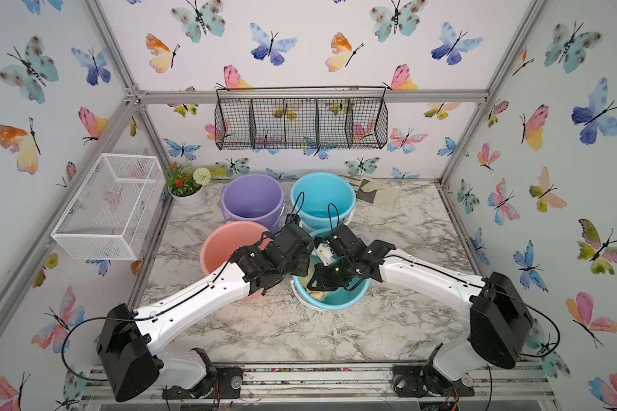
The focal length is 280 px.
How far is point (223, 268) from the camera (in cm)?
50.7
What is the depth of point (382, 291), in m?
0.92
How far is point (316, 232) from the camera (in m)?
0.78
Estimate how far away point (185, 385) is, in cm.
60.3
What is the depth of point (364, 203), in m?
1.16
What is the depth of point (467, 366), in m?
0.56
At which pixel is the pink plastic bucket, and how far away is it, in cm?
(216, 243), 83.7 cm
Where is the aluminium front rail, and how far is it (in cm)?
(257, 380), 76.4 cm
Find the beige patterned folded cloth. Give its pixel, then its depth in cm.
(370, 190), 119.8 cm
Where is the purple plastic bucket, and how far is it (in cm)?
(256, 195), 95.2 cm
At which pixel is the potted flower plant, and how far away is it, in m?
(187, 187), 1.021 m
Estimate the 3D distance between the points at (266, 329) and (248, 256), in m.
0.41
